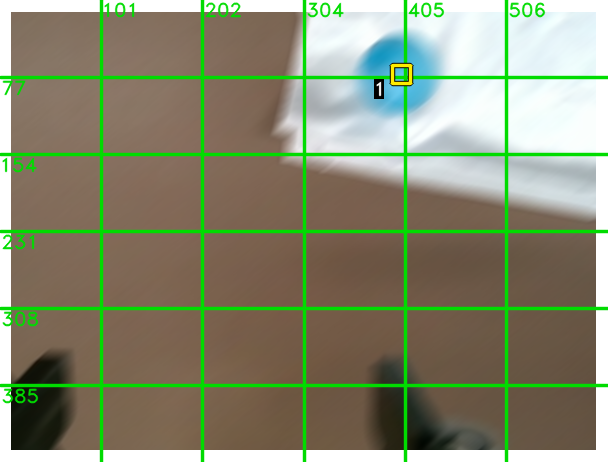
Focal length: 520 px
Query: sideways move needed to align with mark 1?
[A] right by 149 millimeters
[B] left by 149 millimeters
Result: A
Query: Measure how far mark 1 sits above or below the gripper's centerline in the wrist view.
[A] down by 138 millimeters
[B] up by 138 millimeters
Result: B
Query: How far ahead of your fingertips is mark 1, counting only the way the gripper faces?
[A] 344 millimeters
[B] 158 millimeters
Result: A
